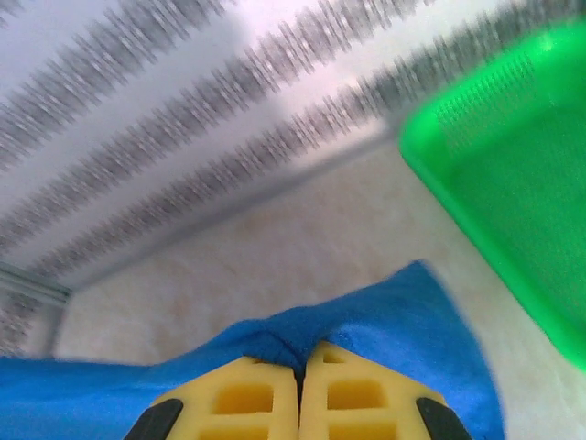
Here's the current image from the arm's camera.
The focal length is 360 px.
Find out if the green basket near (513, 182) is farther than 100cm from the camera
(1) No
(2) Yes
1

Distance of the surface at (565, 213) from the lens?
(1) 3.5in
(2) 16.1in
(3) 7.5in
2

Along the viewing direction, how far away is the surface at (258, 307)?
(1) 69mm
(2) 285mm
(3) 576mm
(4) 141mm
3

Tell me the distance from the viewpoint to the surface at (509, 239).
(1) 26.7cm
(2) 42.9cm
2

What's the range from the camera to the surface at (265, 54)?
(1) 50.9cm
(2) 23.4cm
1

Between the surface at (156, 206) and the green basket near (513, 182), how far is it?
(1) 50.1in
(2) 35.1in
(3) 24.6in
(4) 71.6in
3

